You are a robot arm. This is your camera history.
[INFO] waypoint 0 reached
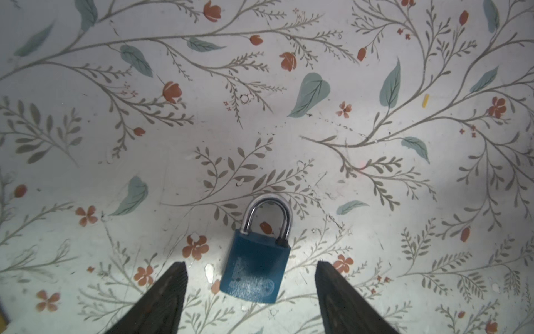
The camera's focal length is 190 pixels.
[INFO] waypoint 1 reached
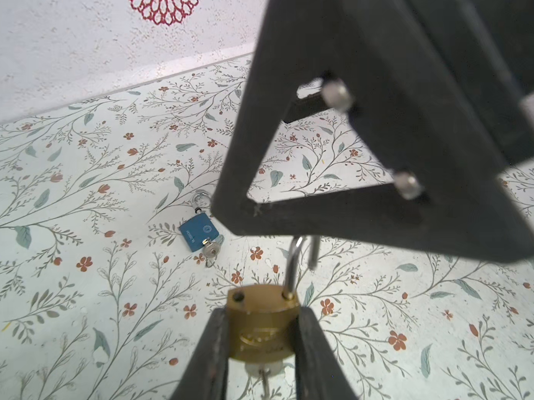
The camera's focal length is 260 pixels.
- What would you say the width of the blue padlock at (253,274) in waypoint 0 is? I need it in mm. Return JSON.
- {"estimate_mm": 37}
